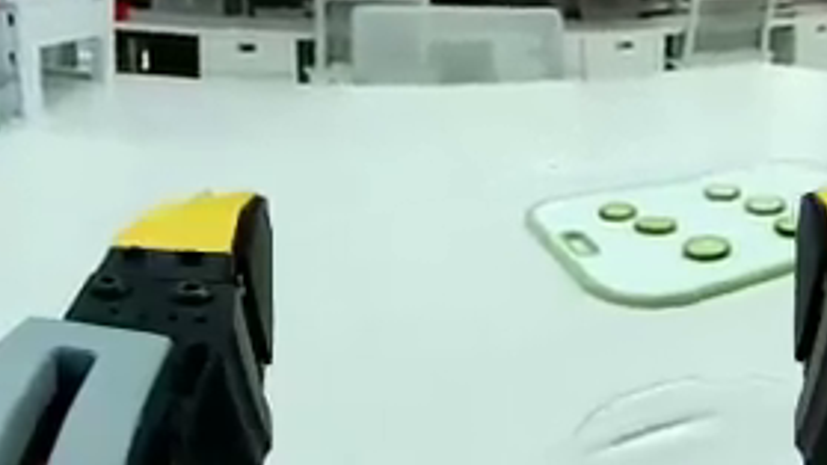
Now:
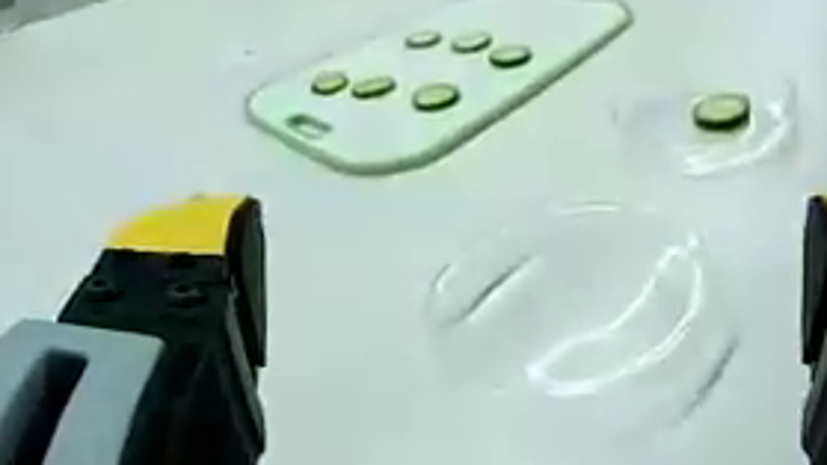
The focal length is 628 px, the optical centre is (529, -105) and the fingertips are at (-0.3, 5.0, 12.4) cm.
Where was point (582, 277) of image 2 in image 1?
[749, 447]
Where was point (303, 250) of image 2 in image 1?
[515, 345]
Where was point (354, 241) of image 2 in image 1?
[564, 354]
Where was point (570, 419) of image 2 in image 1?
out of view
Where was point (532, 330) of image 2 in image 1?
out of view
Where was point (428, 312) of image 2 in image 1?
[579, 433]
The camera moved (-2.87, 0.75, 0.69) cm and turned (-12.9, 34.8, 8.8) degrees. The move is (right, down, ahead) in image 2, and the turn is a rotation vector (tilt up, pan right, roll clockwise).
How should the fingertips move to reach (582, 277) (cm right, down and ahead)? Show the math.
Match in image 1: (749, 447)
Lens distortion: too large to triangulate
Depth ~ 21.3 cm
Right of the camera ~ 2.1 cm
Down from the camera ~ 15.0 cm
Offset = (right, down, depth) - fingertips = (2.1, 15.0, 21.3) - (-0.3, 5.0, 12.4) = (2.4, 10.0, 8.9) cm
Between the fingers? no
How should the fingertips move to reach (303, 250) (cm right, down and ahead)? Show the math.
Match in image 1: (515, 345)
Lens distortion: too large to triangulate
Depth ~ 24.7 cm
Right of the camera ~ -10.6 cm
Down from the camera ~ 16.7 cm
Offset = (right, down, depth) - fingertips = (-10.6, 16.7, 24.7) - (-0.3, 5.0, 12.4) = (-10.3, 11.7, 12.3) cm
Between the fingers? no
